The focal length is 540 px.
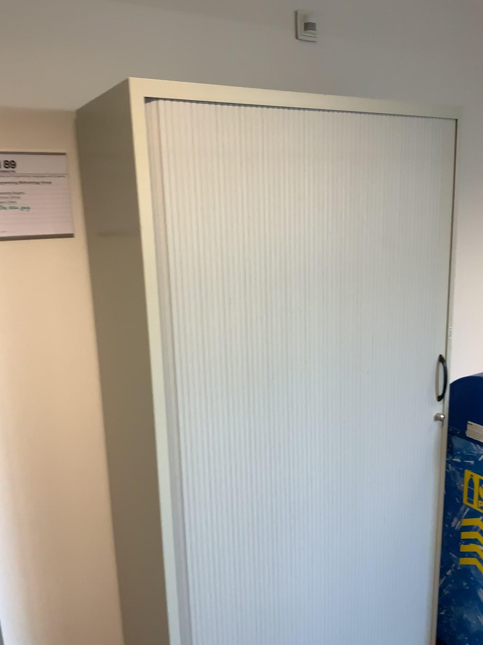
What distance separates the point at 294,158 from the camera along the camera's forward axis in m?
1.30

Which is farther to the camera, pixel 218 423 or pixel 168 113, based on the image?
pixel 218 423

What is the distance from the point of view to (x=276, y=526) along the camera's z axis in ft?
4.80

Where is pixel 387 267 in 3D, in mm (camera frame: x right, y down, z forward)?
(415, -136, 1520)

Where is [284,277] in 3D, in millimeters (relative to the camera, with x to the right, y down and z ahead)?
(109, -95, 1343)

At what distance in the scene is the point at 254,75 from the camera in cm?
168

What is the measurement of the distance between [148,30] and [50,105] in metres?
0.35

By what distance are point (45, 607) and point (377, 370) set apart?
1202mm

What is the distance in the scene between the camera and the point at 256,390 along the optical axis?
136 centimetres

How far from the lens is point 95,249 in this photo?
1.44 metres

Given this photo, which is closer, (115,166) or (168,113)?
(168,113)

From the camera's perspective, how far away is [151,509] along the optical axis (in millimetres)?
1288

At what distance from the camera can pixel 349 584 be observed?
1.65 m

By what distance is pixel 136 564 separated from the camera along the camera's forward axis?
1454 millimetres

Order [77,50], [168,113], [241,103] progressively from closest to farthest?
1. [168,113]
2. [241,103]
3. [77,50]

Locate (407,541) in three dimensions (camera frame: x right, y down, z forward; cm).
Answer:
(55, 74, 177)

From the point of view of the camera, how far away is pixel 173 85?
1.11m

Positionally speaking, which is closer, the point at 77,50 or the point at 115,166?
the point at 115,166

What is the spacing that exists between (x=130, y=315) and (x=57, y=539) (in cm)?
78

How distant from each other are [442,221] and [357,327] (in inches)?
17.6

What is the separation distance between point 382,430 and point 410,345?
271 mm

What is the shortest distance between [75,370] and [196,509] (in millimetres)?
522

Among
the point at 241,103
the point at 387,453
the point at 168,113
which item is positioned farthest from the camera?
the point at 387,453
